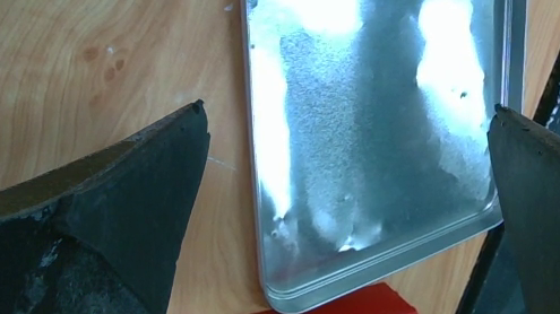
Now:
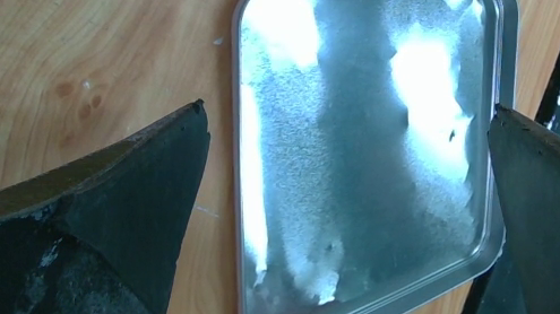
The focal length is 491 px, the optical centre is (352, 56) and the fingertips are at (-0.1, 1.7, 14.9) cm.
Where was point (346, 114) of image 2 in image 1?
[354, 75]
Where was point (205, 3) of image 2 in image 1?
out of view
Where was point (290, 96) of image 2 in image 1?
[298, 58]
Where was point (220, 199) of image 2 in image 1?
[236, 153]
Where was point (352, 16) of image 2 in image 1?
out of view
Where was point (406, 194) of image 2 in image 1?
[416, 151]
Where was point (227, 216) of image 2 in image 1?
[244, 169]
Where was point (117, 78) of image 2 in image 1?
[136, 43]
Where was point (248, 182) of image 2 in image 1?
[262, 138]
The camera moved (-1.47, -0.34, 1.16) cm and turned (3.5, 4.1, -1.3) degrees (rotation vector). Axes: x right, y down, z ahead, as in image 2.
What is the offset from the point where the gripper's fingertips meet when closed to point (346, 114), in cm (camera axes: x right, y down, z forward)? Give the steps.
Match in image 1: (354, 75)
Lens distortion: small
With the camera's turn undone = (354, 75) rotated by (-3.5, -4.1, 1.3) degrees = (318, 105)
Parallax in x = 318 - 346 = -28 px
Pixels from centre = 318 - 352 = -34 px
Depth = (focal length * move right - pixels from centre * move ahead) / parallax = (491 * (-1.47) - (-34) * 1.16) / (-28) = (-721.77 - (-39.44)) / (-28) = -682.33 / (-28) = 24.4 cm
Right of the camera = (x - centre x) * depth / focal length = (346 - 352) * 24.4 / 491 = -0.3 cm
Down from the camera = (y - centre y) * depth / focal length = (114 - 56) * 24.4 / 491 = 2.9 cm
From the fingertips = (right, down, depth) - fingertips = (-0.3, 2.9, 24.4) - (-0.1, 1.7, 14.9) = (-0.2, 1.2, 9.5) cm
Would the fingertips close on that exact spot? no
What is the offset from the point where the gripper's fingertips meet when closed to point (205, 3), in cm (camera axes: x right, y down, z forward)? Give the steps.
Match in image 1: out of view, so can't triangulate
Depth ≈ 19.7 cm
Right of the camera = (x - centre x) * depth / focal length = (205 - 352) * 19.7 / 491 = -5.9 cm
Down from the camera = (y - centre y) * depth / focal length = (3 - 56) * 19.7 / 491 = -2.1 cm
From the fingertips = (right, down, depth) - fingertips = (-5.9, -2.1, 19.7) - (-0.1, 1.7, 14.9) = (-5.8, -3.8, 4.8) cm
Would the fingertips close on that exact spot? no
